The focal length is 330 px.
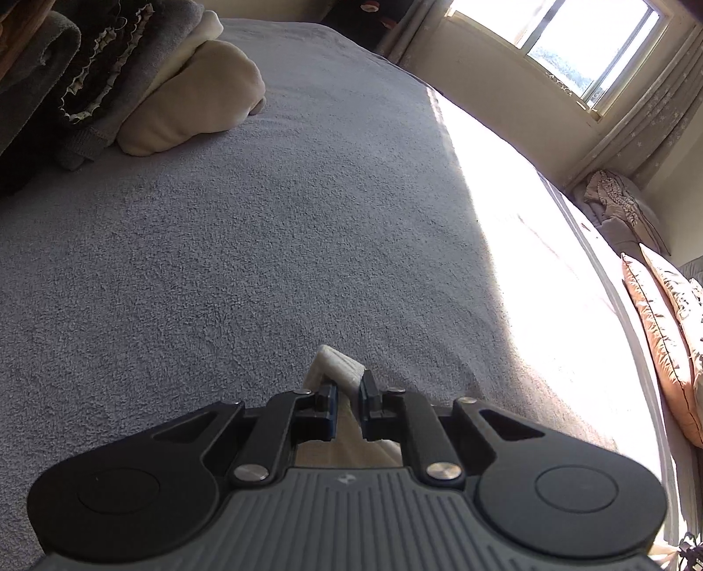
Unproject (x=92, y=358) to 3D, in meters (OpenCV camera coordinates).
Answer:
(-0.136, 0.032, 0.134)

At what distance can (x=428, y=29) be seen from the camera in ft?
5.060

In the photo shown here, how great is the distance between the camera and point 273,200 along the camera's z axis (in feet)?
0.881

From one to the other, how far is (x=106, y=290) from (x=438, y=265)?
0.286 metres

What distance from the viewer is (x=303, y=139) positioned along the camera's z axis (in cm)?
36.5

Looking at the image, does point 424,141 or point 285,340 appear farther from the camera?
point 424,141

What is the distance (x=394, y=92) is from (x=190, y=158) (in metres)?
0.709

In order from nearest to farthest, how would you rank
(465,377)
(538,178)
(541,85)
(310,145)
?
1. (465,377)
2. (310,145)
3. (538,178)
4. (541,85)

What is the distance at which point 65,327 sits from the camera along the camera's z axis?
13.2cm

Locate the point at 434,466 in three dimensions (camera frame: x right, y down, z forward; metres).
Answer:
(0.019, 0.036, 0.061)

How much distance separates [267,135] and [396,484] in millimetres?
370

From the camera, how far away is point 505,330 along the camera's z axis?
1.008 ft

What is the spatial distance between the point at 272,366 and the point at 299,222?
0.133m

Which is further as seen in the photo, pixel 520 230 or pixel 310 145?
pixel 520 230

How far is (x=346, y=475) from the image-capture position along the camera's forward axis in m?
0.060

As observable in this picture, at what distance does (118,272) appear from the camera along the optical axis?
168mm

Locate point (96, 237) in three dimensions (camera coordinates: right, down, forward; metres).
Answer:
(-0.170, -0.041, 0.173)

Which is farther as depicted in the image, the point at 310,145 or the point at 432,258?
the point at 310,145

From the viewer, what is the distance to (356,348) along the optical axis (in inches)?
8.40

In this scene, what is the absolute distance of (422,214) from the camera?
1.212 ft

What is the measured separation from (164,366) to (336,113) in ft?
1.534

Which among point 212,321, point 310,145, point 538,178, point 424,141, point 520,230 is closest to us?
point 212,321

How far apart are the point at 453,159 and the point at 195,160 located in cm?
49.3
